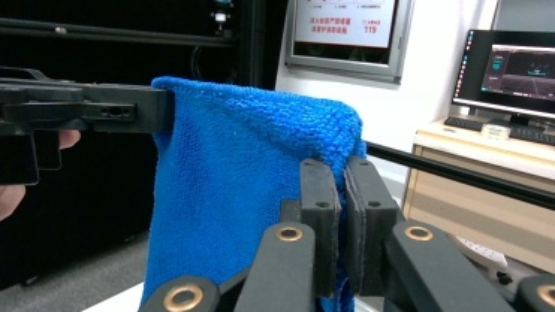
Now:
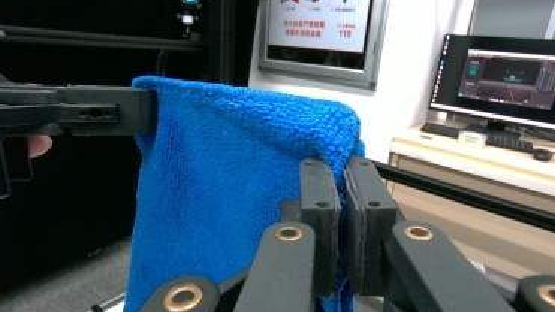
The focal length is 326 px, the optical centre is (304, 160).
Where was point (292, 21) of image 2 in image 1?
[319, 18]
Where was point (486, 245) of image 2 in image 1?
[509, 235]
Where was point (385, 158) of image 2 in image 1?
[409, 150]
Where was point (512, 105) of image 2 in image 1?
[537, 99]
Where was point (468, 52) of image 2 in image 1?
[492, 47]
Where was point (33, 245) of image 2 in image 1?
[78, 228]
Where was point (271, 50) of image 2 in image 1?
[297, 46]
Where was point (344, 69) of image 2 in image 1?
[369, 64]
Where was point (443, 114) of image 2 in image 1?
[466, 108]
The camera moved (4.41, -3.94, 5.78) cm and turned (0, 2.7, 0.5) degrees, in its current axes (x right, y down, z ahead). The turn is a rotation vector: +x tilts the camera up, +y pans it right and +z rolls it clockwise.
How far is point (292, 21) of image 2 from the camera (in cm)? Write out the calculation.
Same point in image 1: (319, 18)
Lens distortion: small
With the camera's turn undone = (319, 18) rotated by (0, -2.7, -0.5) degrees = (302, 18)
Disparity in x = 302 − 292 = 10 px
Pixels from centre = 302 − 304 = -2 px
Depth = (focal length × move right − pixels from centre × move ahead) / disparity = (326 × 4.41 − (-2) × 5.78) / 10 = (1437.66 − (-11.56)) / 10 = 1449.22 / 10 = 144.9 cm
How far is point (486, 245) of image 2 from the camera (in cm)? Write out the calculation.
Same point in image 1: (509, 235)
Lens distortion: small
With the camera's turn undone = (509, 235) rotated by (0, -2.7, -0.5) degrees = (489, 231)
Disparity in y = 231 − 245 = -14 px
Pixels from centre = 231 − 160 = 71 px
Depth = (focal length × move down − pixels from centre × move ahead) / disparity = (326 × (-3.94) − 71 × 5.78) / (-14) = (-1284.44 − 410.38) / (-14) = -1694.82 / (-14) = 121.1 cm
